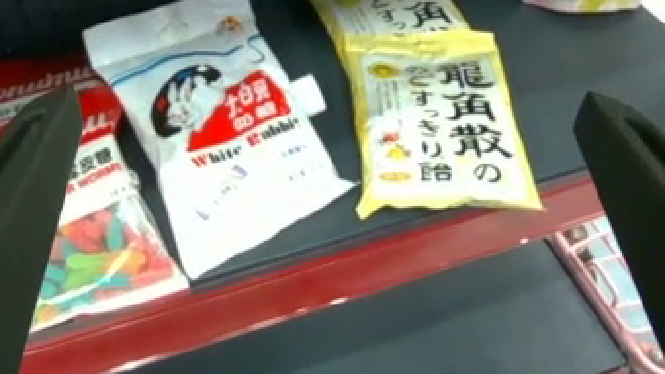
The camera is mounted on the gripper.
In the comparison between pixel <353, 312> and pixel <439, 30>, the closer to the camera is pixel <439, 30>.
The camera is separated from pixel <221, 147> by 46.0 centimetres.
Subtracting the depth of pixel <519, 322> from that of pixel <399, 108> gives -36.4 centimetres.
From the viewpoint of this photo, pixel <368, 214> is 46.6 centimetres away.
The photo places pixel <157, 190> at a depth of 46.2 centimetres.
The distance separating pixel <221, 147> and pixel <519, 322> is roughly 56.1 centimetres.
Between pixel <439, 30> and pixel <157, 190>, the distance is 29.2 centimetres.
